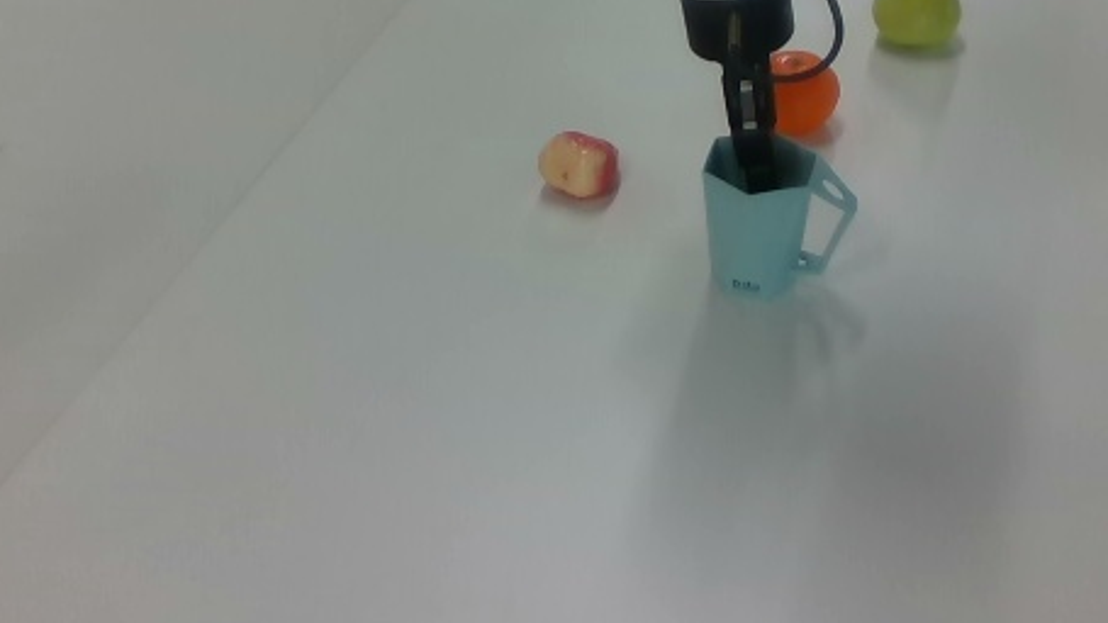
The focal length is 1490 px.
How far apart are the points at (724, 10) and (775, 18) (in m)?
0.037
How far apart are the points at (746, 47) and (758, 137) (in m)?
0.064
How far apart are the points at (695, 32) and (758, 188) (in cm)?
14.1
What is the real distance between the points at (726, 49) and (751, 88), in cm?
3.5
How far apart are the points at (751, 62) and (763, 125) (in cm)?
4.4
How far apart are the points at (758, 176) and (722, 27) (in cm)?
13.7
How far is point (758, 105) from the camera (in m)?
1.034
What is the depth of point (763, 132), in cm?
101.3
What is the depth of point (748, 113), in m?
1.018
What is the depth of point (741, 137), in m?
1.018
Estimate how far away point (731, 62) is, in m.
1.014
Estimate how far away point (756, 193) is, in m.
1.097
